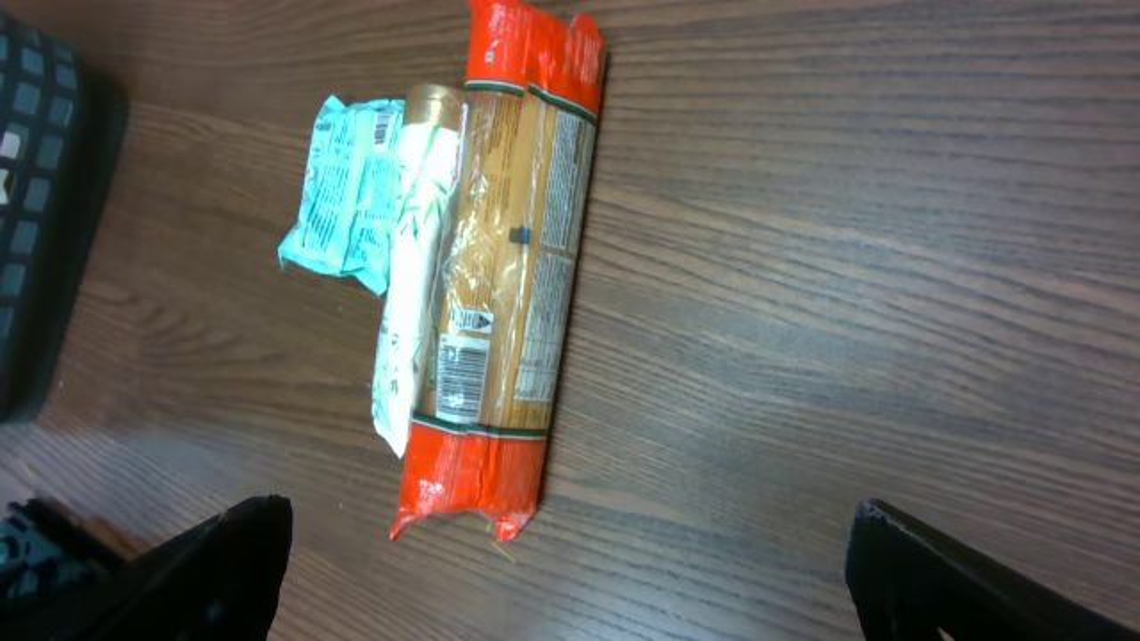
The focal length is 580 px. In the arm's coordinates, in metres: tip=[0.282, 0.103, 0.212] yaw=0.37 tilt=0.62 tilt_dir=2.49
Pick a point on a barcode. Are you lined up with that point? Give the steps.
Barcode: pixel (465, 349)
Going straight down, the gripper lands at: (716, 420)
Error right in the image ~ -0.120 m
Error up in the image ~ 0.036 m
Image right, in the arm's axes = (cos(yaw), sin(yaw)) = (cos(0.37), sin(0.37)) = (0.932, 0.362)
Image up, in the arm's axes = (-sin(yaw), cos(yaw)) = (-0.362, 0.932)
Move = error right * image right + error up * image up = -0.120 * (0.932, 0.362) + 0.036 * (-0.362, 0.932) = (-0.125, -0.010) m
Goal = tip + move = (0.282, 0.103) + (-0.125, -0.010) = (0.157, 0.093) m
Length of the move = sqrt((-0.125)**2 + (-0.010)**2) = 0.125 m
Lined up (within 0.02 m)? 0.125 >= 0.02, so no
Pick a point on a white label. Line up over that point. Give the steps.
White label: pixel (547, 310)
Going straight down, the gripper lands at: (716, 420)
Error right in the image ~ -0.087 m
Error up in the image ~ 0.058 m
Image right, in the arm's axes = (cos(yaw), sin(yaw)) = (cos(0.37), sin(0.37)) = (0.932, 0.362)
Image up, in the arm's axes = (-sin(yaw), cos(yaw)) = (-0.362, 0.932)
Move = error right * image right + error up * image up = -0.087 * (0.932, 0.362) + 0.058 * (-0.362, 0.932) = (-0.102, 0.023) m
Goal = tip + move = (0.282, 0.103) + (-0.102, 0.023) = (0.180, 0.126) m
Length of the move = sqrt((-0.102)**2 + 0.023**2) = 0.105 m
Lined up already (within 0.02 m)? 0.105 >= 0.02, so no
